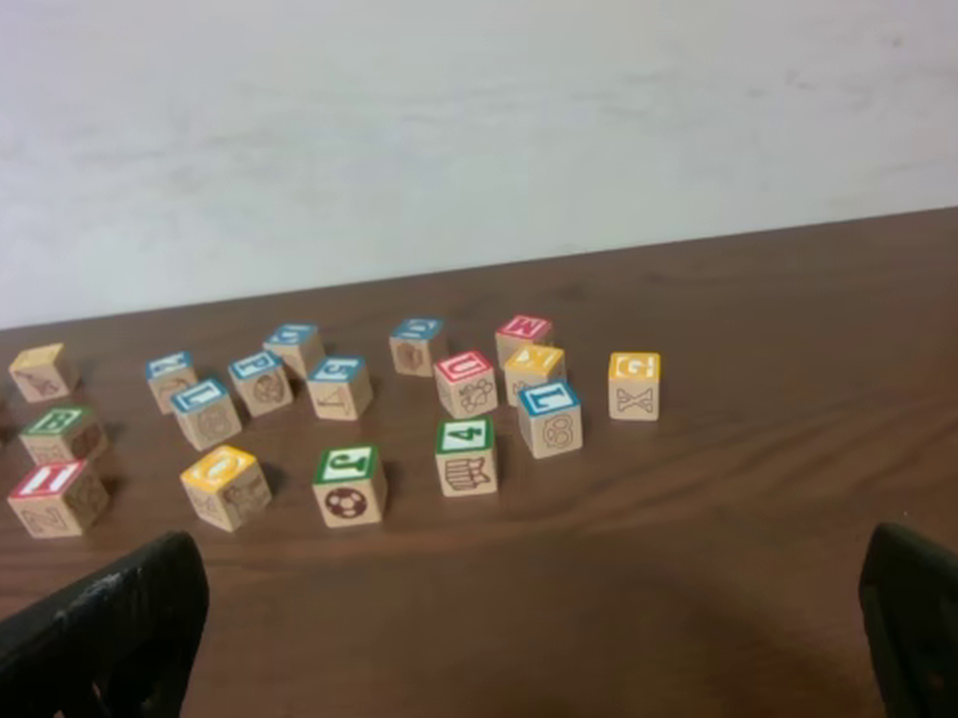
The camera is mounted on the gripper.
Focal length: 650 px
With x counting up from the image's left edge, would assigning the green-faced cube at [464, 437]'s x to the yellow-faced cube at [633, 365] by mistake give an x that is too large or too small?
Too small
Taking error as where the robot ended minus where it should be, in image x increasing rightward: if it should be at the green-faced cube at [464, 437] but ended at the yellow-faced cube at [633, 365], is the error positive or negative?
Positive
